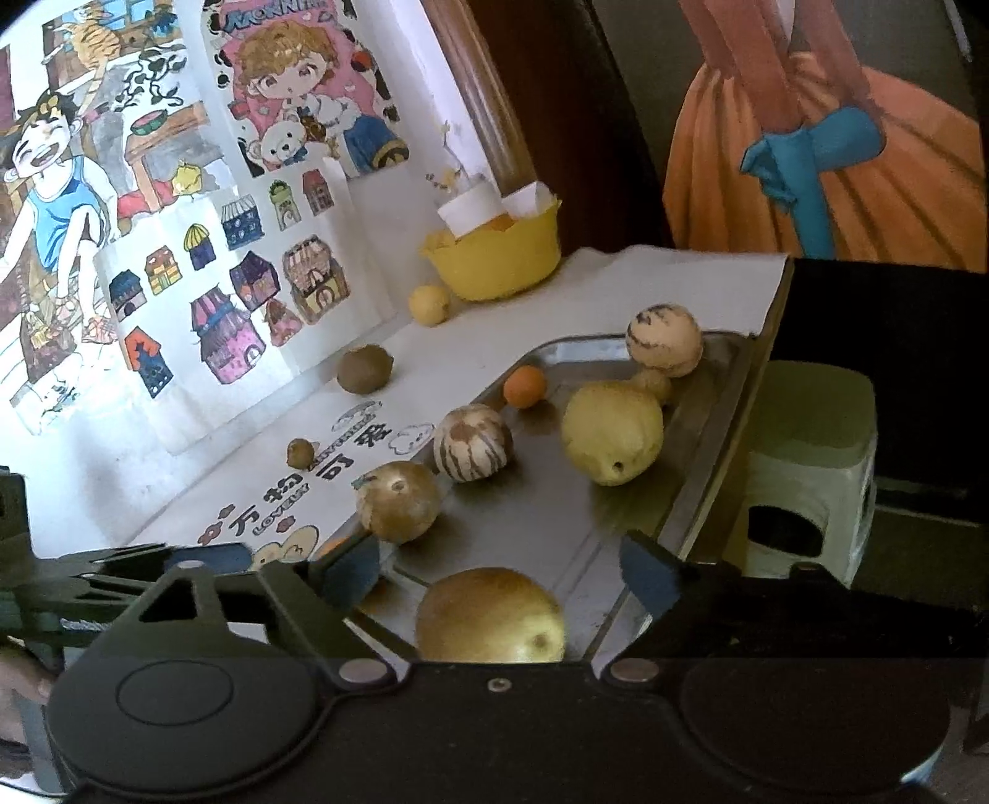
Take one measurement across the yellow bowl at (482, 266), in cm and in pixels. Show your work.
Real size ≈ 16.2 cm
Edge pixels: (439, 273), (558, 241)
Size in the image = √((558 - 439)² + (273 - 241)²) = 123 px
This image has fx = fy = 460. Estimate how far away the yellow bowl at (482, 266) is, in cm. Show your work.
Distance from the camera = focal length · real size / size in the image = 460 · 16.2 / 123 = 60.6 cm
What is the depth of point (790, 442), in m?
0.560
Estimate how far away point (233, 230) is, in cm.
45.2
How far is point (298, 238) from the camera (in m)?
0.518
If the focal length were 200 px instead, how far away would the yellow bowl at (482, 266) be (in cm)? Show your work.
Distance from the camera = focal length · real size / size in the image = 200 · 16.2 / 123 = 26.3 cm
